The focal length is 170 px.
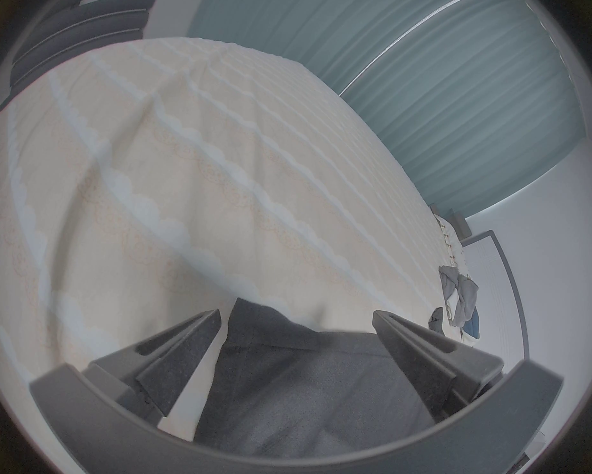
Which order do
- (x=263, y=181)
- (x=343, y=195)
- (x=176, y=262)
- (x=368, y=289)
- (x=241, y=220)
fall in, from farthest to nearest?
(x=343, y=195) → (x=368, y=289) → (x=263, y=181) → (x=241, y=220) → (x=176, y=262)

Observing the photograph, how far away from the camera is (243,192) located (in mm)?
134

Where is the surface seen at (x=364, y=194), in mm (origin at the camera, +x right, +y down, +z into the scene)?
(127, -80, 292)

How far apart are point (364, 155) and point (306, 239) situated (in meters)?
0.403

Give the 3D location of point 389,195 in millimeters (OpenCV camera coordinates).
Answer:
(255, -113, 409)

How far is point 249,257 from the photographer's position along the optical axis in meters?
0.117

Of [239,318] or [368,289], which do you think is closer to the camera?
[239,318]

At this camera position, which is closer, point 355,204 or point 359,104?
point 355,204

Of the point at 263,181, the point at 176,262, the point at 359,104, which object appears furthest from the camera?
the point at 359,104

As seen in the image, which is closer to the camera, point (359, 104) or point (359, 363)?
point (359, 363)

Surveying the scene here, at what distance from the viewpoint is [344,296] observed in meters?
0.160

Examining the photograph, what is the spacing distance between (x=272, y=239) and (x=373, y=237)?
0.178 meters

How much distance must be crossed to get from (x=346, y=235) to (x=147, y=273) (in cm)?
19.6

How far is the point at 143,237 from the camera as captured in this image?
7.8 cm

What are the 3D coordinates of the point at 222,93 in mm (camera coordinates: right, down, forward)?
(-101, -198, 172)

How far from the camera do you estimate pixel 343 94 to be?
100.0 centimetres

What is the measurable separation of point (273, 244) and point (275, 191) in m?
0.055

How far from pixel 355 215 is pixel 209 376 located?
24.2 centimetres

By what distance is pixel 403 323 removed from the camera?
0.070 m

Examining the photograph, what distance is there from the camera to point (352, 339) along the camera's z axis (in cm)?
12.7

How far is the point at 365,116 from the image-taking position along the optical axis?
3.517 ft

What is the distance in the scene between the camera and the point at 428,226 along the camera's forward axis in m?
0.688

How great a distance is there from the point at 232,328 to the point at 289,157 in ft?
0.622
